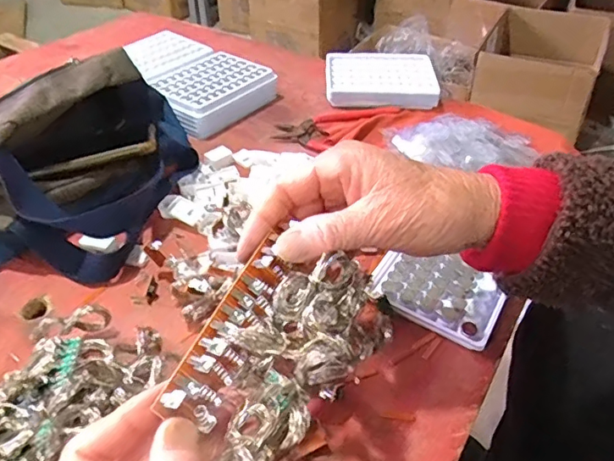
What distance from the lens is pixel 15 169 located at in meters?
0.383

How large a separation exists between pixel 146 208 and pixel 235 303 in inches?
8.21

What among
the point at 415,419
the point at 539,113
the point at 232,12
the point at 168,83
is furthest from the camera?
the point at 232,12

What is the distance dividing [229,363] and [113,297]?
0.632 feet

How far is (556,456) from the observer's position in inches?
23.68

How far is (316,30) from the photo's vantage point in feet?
5.602

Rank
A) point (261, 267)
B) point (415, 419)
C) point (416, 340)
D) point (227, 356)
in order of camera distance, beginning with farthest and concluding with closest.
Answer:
point (416, 340) → point (415, 419) → point (261, 267) → point (227, 356)

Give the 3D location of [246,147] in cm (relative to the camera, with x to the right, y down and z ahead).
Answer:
(-6.3, -8.7, 54.3)

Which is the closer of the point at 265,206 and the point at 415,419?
the point at 265,206

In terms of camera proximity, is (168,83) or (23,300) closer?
(23,300)

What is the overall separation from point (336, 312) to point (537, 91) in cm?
116.0

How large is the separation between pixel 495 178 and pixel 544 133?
1.112 feet

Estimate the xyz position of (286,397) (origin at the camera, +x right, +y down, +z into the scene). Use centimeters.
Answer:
(-0.9, 7.2, 22.5)

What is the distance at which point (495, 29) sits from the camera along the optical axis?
140.0 cm

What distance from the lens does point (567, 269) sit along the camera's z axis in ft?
0.917

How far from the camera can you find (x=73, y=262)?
0.401 metres

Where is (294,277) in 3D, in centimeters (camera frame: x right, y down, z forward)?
(-0.6, 2.3, 25.8)

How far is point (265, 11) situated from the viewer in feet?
5.749

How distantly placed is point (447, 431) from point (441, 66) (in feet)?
4.978

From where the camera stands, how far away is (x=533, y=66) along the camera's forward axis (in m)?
1.195

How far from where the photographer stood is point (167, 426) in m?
0.209

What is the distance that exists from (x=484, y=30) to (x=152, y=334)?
139.3 cm
